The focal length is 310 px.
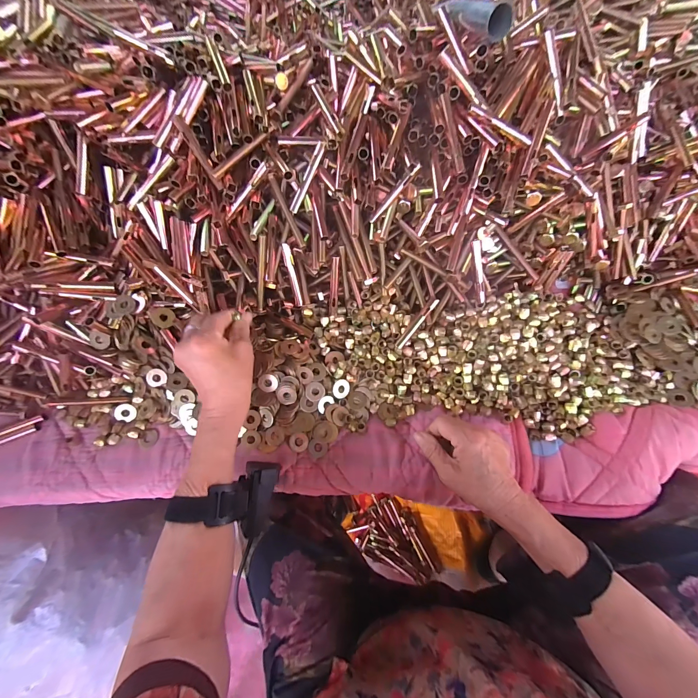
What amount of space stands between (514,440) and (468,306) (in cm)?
18.4

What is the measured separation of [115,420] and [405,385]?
1.281 ft

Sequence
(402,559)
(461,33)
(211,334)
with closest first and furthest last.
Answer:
(211,334), (461,33), (402,559)

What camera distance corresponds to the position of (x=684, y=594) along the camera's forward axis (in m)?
0.326

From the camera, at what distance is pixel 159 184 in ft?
1.265

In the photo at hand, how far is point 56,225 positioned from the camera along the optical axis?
381 mm

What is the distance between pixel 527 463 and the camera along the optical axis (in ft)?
1.248

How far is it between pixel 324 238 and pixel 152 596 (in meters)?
0.383

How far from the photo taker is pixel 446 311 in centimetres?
43.2

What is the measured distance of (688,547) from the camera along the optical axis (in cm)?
33.6

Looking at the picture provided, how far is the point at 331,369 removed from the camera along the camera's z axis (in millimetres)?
413

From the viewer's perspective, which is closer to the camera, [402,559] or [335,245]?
[335,245]

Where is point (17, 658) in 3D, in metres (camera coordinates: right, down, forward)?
(-0.487, 0.454, 0.456)

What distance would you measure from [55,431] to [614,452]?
0.710 metres

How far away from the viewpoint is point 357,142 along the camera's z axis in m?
0.365

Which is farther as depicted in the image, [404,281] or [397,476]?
[404,281]

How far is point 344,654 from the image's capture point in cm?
37.5

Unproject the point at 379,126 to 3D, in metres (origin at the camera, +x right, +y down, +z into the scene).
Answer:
(0.039, -0.281, 0.392)

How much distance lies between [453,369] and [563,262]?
8.73 inches

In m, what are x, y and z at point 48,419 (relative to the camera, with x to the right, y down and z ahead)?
(-0.407, 0.095, 0.421)

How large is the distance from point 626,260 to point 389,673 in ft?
1.975

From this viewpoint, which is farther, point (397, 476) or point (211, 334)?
point (397, 476)

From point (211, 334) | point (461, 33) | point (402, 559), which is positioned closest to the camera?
point (211, 334)
